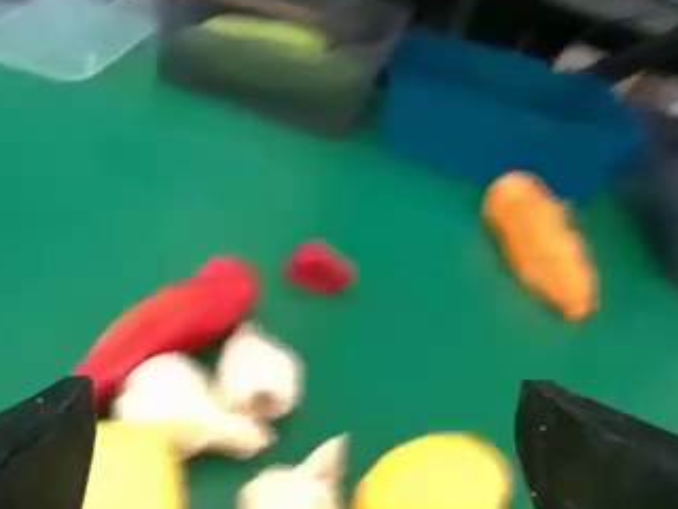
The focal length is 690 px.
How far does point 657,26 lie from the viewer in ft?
2.881

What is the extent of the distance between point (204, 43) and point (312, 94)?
0.097 meters

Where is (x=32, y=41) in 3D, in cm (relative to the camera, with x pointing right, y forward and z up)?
(-24.5, 52.7, 17.1)

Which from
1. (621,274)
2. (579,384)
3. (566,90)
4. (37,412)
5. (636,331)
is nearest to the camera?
(37,412)

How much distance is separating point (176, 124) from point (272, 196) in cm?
11.1

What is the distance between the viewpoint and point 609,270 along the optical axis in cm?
51.7

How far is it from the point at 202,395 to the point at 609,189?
456mm

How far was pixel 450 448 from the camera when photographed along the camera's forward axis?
0.270 metres

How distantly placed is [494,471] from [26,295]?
9.54 inches

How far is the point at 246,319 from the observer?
1.225 feet

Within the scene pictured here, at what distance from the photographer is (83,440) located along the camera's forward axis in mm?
101

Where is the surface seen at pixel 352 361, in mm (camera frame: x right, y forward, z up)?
(6, 371, -57)

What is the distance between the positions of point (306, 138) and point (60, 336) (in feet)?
0.962

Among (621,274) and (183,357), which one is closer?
(183,357)

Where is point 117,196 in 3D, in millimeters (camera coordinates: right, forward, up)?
(-145, 435, 38)

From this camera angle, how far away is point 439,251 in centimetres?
47.8

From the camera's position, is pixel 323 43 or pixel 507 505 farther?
pixel 323 43

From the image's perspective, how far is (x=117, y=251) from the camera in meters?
0.390

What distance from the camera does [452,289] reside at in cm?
44.8

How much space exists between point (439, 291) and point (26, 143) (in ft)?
0.971

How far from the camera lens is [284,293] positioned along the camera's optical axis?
400 millimetres

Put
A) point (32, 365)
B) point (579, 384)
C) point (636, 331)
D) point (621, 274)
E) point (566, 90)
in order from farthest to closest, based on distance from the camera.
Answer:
point (566, 90)
point (621, 274)
point (636, 331)
point (579, 384)
point (32, 365)

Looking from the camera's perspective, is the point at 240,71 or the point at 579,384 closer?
the point at 579,384
